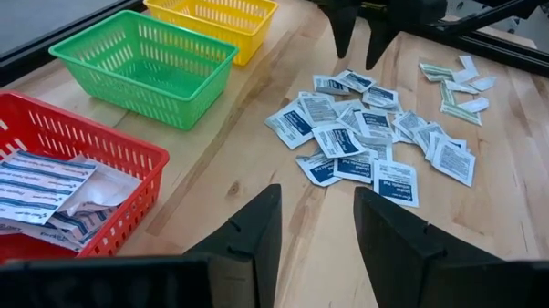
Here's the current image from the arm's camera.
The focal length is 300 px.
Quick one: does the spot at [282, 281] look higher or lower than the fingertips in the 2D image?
lower
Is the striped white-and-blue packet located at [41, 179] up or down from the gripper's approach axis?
down
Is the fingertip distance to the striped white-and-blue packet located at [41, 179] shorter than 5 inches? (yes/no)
no
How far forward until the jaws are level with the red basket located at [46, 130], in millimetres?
142 millimetres
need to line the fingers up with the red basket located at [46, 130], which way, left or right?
left
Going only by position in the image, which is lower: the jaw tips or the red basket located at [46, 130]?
the jaw tips
